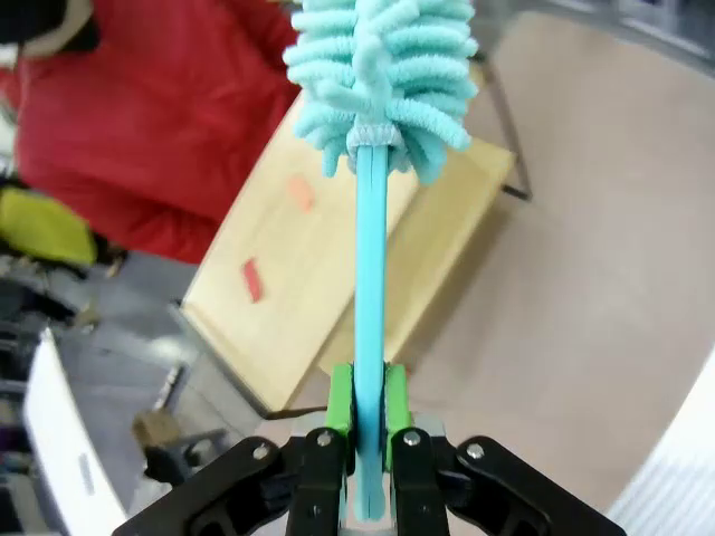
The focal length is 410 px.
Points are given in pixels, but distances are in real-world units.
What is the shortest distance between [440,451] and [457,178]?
1.572 ft

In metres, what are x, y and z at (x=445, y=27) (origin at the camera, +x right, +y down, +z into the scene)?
(0.027, -0.081, 0.114)

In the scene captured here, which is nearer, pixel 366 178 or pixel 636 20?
pixel 366 178

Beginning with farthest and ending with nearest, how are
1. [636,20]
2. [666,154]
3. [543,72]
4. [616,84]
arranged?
[636,20], [543,72], [616,84], [666,154]

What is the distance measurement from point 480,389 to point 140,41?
73.0 centimetres

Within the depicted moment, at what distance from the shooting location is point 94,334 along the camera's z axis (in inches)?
112.46

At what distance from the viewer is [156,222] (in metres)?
0.677

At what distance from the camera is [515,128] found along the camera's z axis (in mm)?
677

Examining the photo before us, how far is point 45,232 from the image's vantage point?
2160 millimetres

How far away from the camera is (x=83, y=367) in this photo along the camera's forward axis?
2879mm

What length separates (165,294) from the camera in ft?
7.963

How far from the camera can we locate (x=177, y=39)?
1.526 feet

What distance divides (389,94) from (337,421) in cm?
10.1

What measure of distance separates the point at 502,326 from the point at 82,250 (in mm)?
2960

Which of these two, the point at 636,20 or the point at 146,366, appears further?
the point at 146,366

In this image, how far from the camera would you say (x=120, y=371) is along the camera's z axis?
8.355 feet

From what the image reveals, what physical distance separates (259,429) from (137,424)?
1.761m

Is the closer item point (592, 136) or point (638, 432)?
point (638, 432)

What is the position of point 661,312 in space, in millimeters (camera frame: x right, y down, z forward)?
(457, 56, 500)

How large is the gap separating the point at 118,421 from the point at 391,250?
9.385 feet

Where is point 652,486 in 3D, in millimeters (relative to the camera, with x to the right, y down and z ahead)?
(537, 391, 537)

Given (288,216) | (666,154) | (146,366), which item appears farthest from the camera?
(146,366)

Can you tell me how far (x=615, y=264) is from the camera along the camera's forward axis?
0.551 metres
